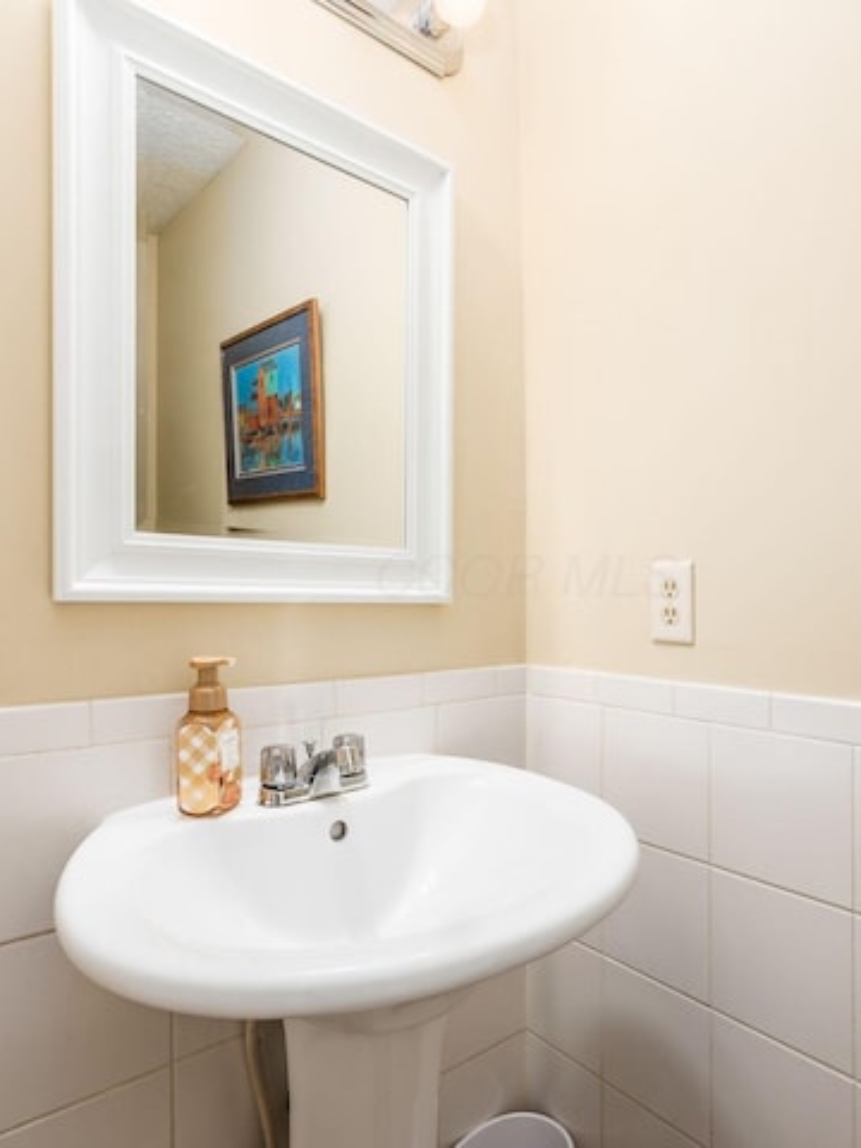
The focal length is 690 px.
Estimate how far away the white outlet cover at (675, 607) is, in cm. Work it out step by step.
Opposite edges: (672, 559), (672, 644)
Real size ≈ 12.1 cm
Size in pixels = 644 − 559 = 85 px
Depth = focal length × real size ÷ size in pixels = 690 × 12.1 ÷ 85 = 98.2 cm
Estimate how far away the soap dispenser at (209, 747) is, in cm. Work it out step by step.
Opposite edges: (209, 656), (209, 817)
Real size ≈ 18.4 cm
Size in pixels = 817 − 656 = 161 px
Depth = focal length × real size ÷ size in pixels = 690 × 18.4 ÷ 161 = 78.9 cm
